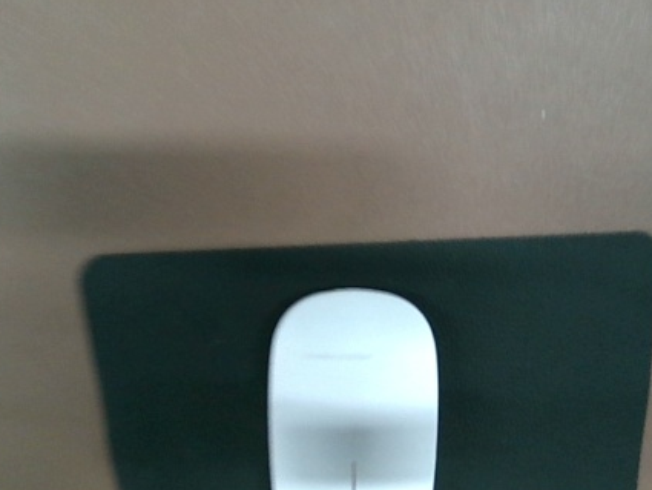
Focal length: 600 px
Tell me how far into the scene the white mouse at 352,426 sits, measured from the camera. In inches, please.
It's roughly 8.2 inches from the lens.
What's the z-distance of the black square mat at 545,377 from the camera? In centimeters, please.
The camera is 21.4 centimeters from the black square mat at 545,377.
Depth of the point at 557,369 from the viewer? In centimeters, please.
Roughly 21.4 centimeters.
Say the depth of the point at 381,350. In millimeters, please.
204 millimeters from the camera.
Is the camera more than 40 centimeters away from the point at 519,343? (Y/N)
N.
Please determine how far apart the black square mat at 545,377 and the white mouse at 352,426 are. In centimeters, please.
Roughly 7.4 centimeters.
